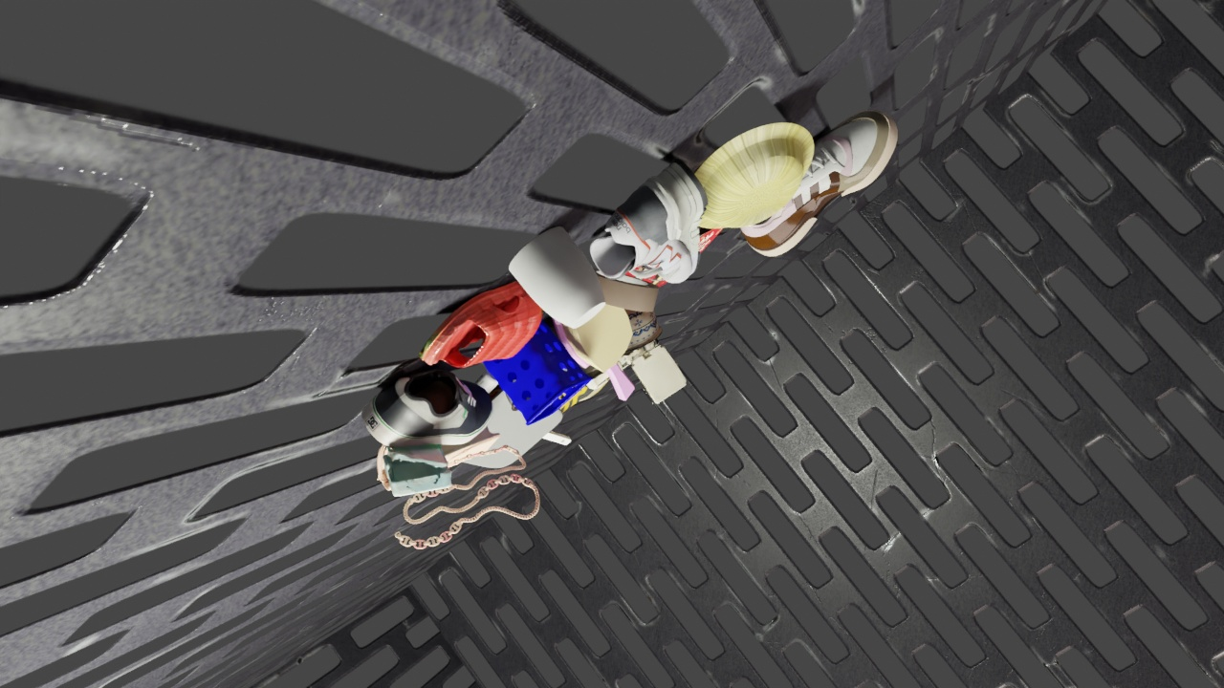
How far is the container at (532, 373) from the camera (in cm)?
111.4
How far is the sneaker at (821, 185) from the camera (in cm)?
139.0
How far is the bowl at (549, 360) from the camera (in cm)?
124.6
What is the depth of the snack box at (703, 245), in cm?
130.8
